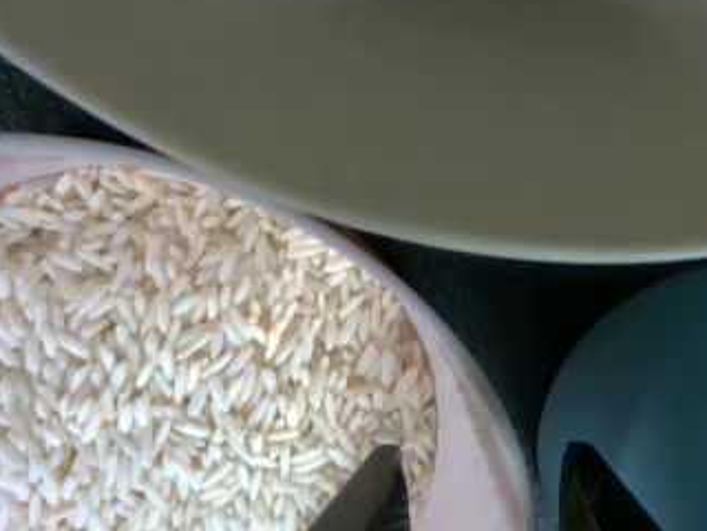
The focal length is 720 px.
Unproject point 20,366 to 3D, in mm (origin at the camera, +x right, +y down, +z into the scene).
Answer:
(-53, 16, 129)

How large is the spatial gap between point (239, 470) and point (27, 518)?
35mm

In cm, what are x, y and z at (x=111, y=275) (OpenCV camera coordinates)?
(-3.9, 0.1, 12.8)

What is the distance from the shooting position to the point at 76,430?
0.427 ft

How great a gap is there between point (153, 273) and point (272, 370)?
0.03 m

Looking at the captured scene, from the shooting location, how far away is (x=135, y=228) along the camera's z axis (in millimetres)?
128

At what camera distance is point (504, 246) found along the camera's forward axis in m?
0.08

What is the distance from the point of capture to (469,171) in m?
0.09

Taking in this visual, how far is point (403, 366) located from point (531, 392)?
2.8cm

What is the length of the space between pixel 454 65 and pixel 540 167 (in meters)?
0.02

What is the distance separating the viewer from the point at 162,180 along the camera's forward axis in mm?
127

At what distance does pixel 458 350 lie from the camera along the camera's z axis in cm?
12.7

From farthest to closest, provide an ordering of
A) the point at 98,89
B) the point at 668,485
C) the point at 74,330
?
the point at 74,330 → the point at 668,485 → the point at 98,89

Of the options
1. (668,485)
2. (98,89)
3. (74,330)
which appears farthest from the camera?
(74,330)

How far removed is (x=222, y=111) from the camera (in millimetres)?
85

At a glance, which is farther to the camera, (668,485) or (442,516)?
(442,516)

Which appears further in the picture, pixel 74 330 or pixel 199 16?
pixel 74 330

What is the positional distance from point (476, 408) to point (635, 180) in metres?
0.06

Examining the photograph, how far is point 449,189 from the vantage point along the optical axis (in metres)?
0.09

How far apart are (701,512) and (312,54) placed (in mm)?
82

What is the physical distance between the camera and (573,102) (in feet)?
0.32

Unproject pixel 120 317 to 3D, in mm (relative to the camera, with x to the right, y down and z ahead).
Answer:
(-37, 8, 128)

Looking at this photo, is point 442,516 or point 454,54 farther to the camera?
point 442,516
